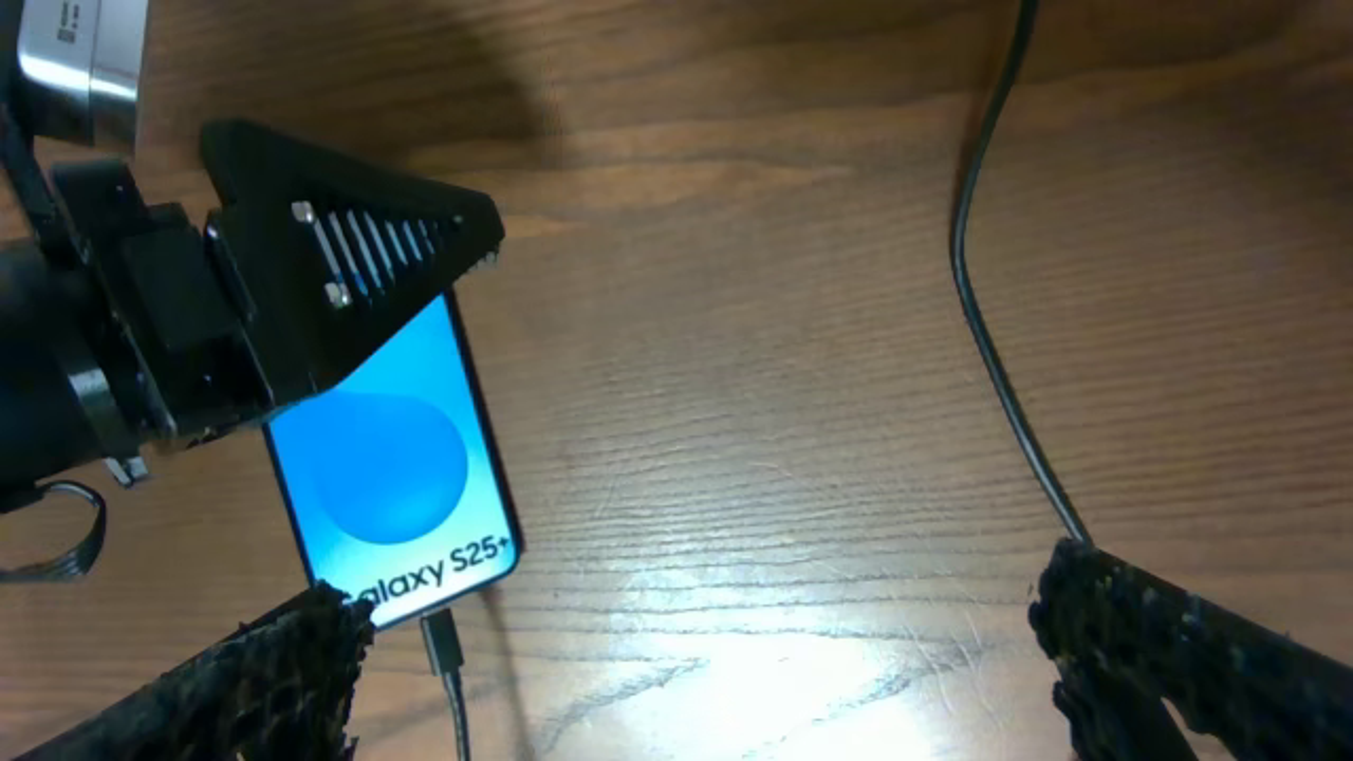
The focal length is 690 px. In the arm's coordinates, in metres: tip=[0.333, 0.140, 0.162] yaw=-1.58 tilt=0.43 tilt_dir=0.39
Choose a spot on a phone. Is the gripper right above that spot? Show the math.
Phone: pixel (387, 466)
Spot straight below the gripper: (750, 451)
Error right in the picture ≈ -0.147 m
Error up in the picture ≈ -0.008 m
Picture right, in the arm's axes = (cos(yaw), sin(yaw)) = (cos(-1.58), sin(-1.58)) = (-0.009, -1.000)
Picture up, in the arm's axes = (-sin(yaw), cos(yaw)) = (1.000, -0.009)
Move = error right · picture right + error up · picture up = -0.147 · (-0.009, -1.000) + (-0.008) · (1.000, -0.009) = (-0.007, 0.147) m
Goal = tip + move = (0.333, 0.140) + (-0.007, 0.147) = (0.326, 0.287) m
Length of the move = √((-0.007)² + 0.147²) = 0.147 m
Lined up (within 0.02 m)? 0.147 ≥ 0.02, so no
